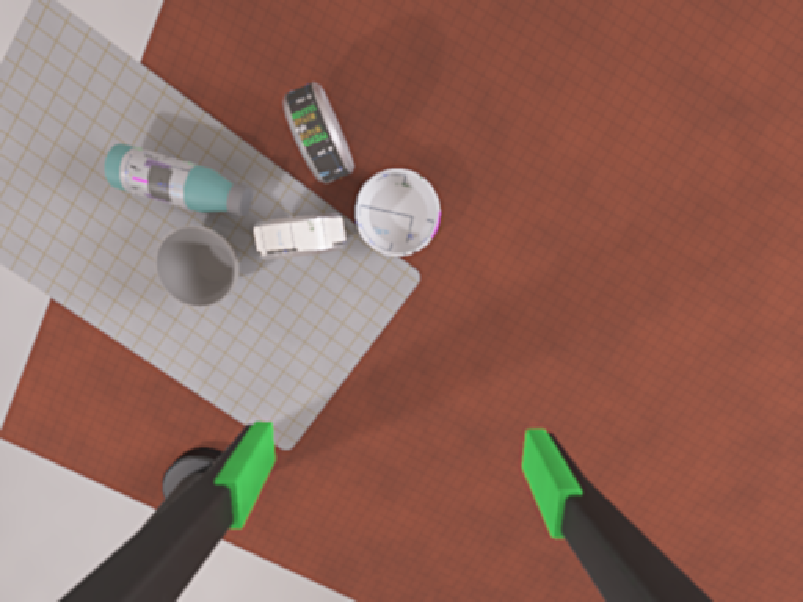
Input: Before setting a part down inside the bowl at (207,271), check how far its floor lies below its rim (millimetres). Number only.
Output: 40
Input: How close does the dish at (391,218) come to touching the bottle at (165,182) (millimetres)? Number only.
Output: 110
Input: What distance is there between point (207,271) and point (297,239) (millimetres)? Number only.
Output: 151
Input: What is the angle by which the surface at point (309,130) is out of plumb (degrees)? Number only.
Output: 84
